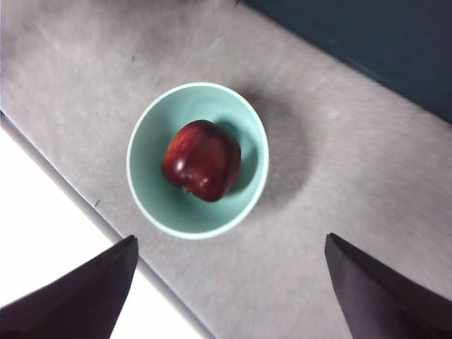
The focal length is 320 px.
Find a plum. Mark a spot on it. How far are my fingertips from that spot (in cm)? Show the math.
Where the fingertips would meet: pixel (234, 244), depth ≈ 12.3 cm
Plum: pixel (202, 160), depth ≈ 24.9 cm
Forward = object depth − fingertip depth = 24.9 − 12.3 = 12.6 cm
Right of the fingertips ≈ -2.4 cm
Down from the fingertips ≈ -3.6 cm
Total distance = √(forward² + right² + down²) = √(12.6² + (-2.4)² + (-3.6)²) = 13.3 cm
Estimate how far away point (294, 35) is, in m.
0.285
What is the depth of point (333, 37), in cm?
27.0
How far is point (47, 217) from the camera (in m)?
0.358
